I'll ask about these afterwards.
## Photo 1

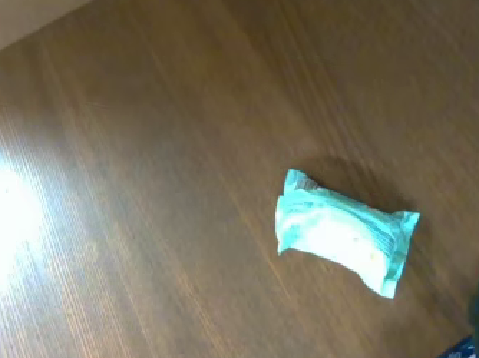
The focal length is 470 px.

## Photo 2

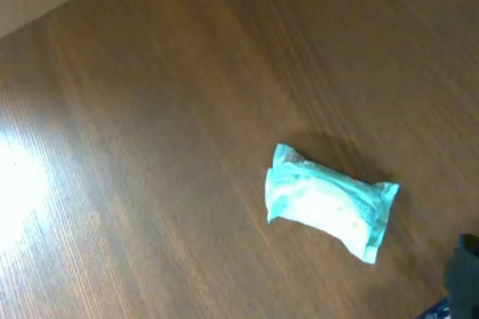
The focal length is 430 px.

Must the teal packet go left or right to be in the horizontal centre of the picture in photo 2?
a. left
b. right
a. left
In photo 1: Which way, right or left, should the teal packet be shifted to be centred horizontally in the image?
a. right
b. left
b. left
